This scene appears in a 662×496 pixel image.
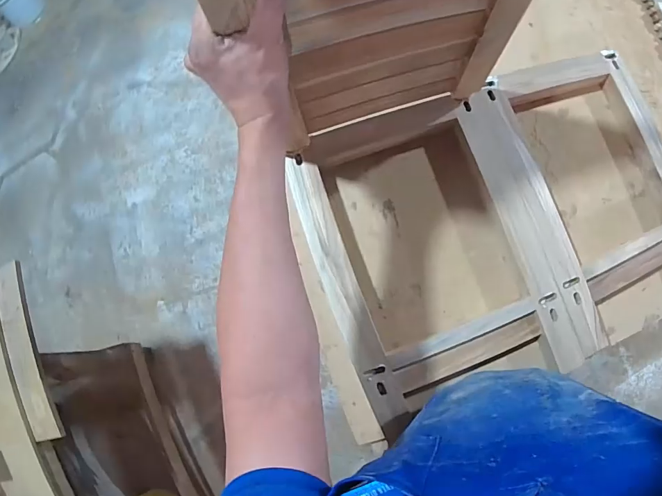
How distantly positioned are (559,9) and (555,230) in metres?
0.456

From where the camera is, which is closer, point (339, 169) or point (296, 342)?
point (296, 342)

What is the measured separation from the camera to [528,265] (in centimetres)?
54.3

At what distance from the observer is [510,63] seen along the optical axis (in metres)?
0.630

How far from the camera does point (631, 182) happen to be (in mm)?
584

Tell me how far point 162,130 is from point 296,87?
1.341 m

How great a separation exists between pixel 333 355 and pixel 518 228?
1.045 feet

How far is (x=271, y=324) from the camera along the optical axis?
0.337 metres

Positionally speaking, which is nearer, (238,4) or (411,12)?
(238,4)

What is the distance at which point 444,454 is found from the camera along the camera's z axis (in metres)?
0.305

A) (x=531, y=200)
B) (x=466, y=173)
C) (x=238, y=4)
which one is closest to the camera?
(x=238, y=4)

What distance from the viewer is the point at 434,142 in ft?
2.039

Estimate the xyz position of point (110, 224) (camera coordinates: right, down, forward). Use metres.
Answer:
(-0.893, -0.068, 1.544)

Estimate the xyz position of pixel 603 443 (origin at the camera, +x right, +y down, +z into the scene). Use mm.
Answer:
(192, 156, 250)

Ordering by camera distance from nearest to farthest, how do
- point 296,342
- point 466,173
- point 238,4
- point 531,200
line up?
point 238,4
point 296,342
point 531,200
point 466,173

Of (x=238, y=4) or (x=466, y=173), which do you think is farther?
(x=466, y=173)

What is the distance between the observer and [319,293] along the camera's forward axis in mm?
608

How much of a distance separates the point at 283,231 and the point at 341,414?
34.1 cm

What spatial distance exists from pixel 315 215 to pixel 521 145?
1.033 ft

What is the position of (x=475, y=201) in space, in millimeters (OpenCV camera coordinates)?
(216, -69, 611)

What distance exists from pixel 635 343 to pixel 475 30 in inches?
56.90

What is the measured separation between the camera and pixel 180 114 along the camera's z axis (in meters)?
1.606

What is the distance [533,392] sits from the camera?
36.8 cm
